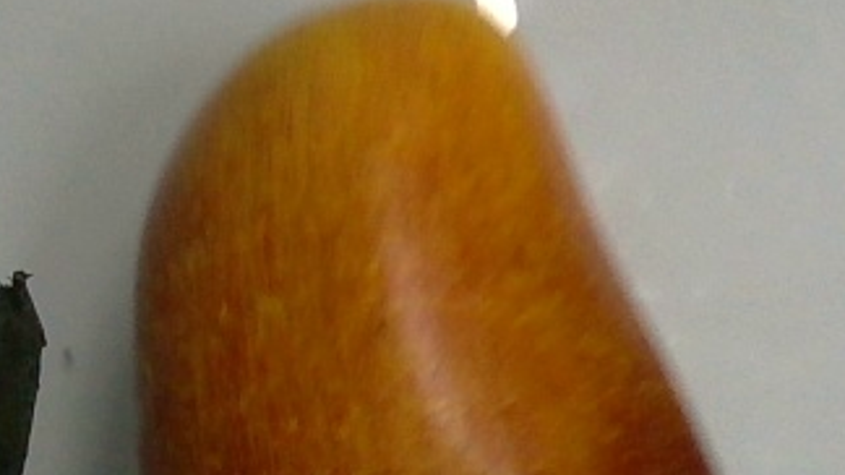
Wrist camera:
### What distance is the mango from the camera at? (in cm) Roughly is fine. Don't use digits.
Ten centimetres.

